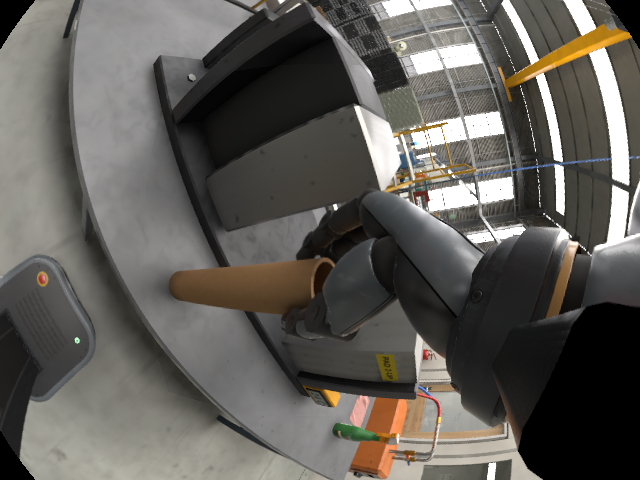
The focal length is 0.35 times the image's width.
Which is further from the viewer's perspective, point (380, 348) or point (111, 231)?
point (380, 348)

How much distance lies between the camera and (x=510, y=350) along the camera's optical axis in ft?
0.08

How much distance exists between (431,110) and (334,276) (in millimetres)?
17739

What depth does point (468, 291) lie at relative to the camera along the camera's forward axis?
0.172ft

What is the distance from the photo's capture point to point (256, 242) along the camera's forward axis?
1.340ft

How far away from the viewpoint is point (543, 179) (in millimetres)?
10212

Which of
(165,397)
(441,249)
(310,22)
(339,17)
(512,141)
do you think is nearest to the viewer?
(441,249)

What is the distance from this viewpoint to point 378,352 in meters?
0.32

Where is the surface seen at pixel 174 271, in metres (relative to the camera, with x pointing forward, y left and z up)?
(0.284, 0.217, -0.047)

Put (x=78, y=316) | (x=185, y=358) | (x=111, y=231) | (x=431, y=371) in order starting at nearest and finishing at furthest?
(x=111, y=231) → (x=185, y=358) → (x=78, y=316) → (x=431, y=371)

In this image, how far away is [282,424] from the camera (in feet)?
1.31

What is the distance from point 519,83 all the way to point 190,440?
754.22 inches

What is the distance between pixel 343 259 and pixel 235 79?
277mm

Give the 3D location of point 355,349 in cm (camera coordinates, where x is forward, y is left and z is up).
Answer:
(34.2, -5.9, -18.3)

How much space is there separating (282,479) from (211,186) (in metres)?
2.44

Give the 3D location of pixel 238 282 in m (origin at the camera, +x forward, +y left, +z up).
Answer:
(0.188, 0.072, -0.038)

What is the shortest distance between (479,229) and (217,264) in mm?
17669

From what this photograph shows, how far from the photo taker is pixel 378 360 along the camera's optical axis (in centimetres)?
33.0

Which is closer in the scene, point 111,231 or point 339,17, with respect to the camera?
point 111,231

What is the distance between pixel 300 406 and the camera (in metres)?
0.47

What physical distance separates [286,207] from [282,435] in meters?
0.52

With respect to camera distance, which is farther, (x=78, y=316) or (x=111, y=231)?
(x=78, y=316)

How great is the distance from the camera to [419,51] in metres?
10.97
